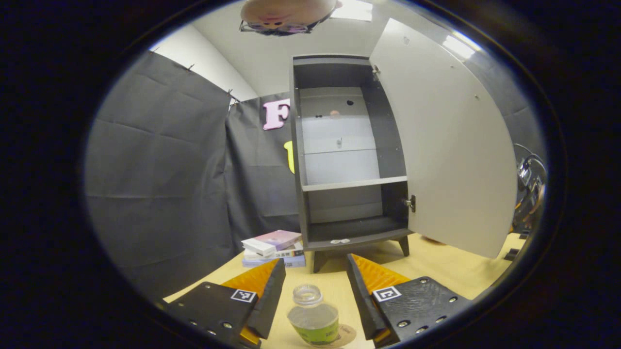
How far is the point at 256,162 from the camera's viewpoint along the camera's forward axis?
1.067 metres

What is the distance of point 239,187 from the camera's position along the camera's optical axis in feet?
3.353

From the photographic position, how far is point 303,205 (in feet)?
1.474

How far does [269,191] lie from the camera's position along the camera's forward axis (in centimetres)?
101.7

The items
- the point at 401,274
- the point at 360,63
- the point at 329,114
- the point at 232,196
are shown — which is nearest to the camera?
the point at 401,274

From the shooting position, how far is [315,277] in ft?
1.449

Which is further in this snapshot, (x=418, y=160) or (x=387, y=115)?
(x=387, y=115)

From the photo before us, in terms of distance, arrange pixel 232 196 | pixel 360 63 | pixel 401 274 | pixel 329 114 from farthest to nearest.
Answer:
1. pixel 232 196
2. pixel 329 114
3. pixel 360 63
4. pixel 401 274

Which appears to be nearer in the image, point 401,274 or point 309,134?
point 401,274

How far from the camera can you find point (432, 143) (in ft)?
0.993

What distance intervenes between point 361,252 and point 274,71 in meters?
3.021

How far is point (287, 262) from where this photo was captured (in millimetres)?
516

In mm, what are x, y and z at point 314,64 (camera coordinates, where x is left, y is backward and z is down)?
(-19, -517, -562)

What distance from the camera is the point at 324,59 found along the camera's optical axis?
509 mm

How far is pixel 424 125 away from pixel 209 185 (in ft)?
3.824

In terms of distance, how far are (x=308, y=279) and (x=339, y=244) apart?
190 millimetres

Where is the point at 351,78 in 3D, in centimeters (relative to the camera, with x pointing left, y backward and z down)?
(-21.9, -65.2, -59.2)

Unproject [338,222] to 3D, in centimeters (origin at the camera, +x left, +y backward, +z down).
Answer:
(-13.3, -67.6, 24.1)

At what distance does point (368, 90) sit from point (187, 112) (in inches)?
45.17

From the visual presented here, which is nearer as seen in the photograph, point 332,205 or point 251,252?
point 251,252

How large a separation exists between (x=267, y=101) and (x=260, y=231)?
4.117 feet

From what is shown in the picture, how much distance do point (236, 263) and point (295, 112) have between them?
0.717 m

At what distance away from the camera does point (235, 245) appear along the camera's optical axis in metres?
0.962
